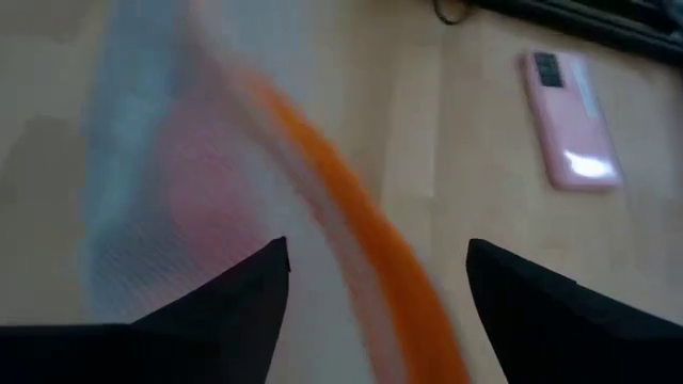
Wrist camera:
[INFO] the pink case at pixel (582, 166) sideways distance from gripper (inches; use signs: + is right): 8
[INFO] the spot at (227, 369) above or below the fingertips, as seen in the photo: below
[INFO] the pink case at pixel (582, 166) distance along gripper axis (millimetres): 210
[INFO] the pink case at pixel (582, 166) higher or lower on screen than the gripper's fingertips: higher
